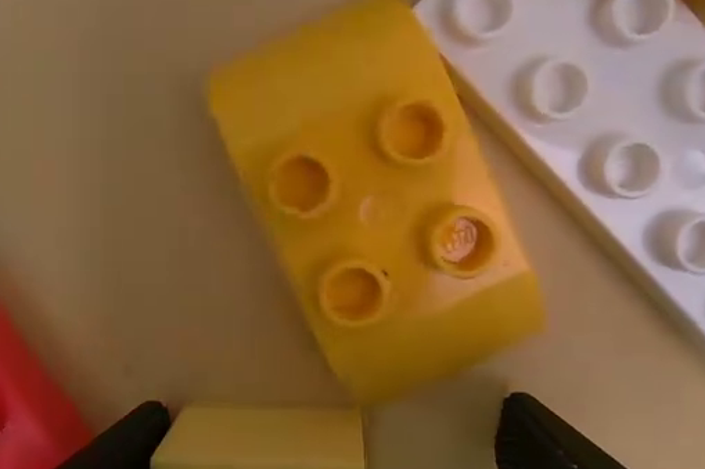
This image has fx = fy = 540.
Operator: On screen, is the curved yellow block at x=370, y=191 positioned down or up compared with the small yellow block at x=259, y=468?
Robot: Up.
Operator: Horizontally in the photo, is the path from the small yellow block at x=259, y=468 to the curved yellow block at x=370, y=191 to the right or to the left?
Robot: Right.
